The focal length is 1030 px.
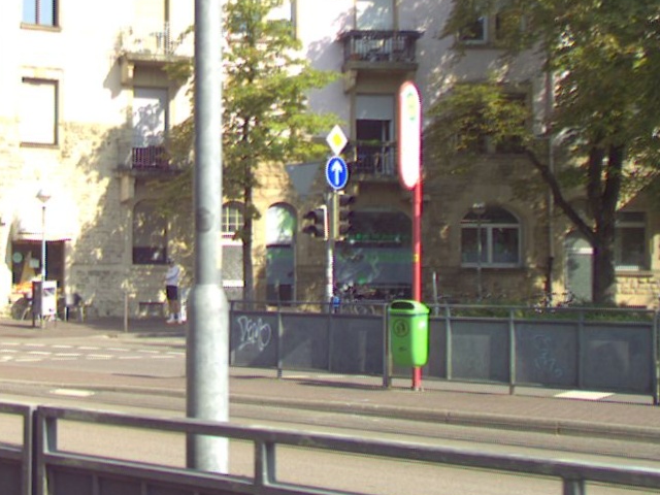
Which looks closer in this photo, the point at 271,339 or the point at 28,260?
the point at 271,339

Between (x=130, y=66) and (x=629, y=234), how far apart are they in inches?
683

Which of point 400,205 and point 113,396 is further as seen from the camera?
point 400,205

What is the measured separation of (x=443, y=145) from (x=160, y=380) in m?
17.3

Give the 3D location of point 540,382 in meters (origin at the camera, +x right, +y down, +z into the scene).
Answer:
(2.18, 1.42, 12.08)

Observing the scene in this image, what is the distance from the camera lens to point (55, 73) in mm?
30132

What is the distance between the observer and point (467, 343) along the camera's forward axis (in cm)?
1241

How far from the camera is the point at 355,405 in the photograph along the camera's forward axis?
11026mm

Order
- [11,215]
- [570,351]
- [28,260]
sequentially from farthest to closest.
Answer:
[28,260] > [11,215] > [570,351]

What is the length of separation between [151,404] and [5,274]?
61.8 ft

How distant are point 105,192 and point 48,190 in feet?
6.08

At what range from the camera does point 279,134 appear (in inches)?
1169

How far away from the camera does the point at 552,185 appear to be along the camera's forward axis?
32.2 metres

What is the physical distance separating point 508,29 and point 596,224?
8408mm

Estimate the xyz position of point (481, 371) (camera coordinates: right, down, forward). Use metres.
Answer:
(1.61, 1.36, 12.34)

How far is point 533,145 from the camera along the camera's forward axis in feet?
104

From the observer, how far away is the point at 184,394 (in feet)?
38.8

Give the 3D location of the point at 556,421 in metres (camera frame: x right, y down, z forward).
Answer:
(1.98, 1.55, 10.23)

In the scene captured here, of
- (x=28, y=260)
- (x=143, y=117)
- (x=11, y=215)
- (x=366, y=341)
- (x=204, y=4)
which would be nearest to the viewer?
(x=204, y=4)

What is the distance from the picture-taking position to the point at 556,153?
36.0 metres

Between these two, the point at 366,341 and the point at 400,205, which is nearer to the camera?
the point at 366,341

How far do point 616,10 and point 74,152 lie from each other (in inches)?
634

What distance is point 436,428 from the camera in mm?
10421
